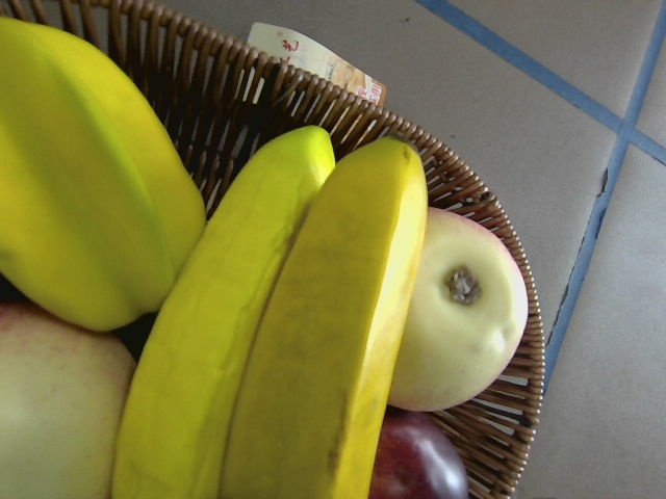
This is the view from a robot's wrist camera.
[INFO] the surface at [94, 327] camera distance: 14.2 cm
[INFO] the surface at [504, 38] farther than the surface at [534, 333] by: 4.5 cm
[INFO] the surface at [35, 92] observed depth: 12.9 cm
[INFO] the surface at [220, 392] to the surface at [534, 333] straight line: 15.7 cm
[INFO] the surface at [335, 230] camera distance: 12.2 cm
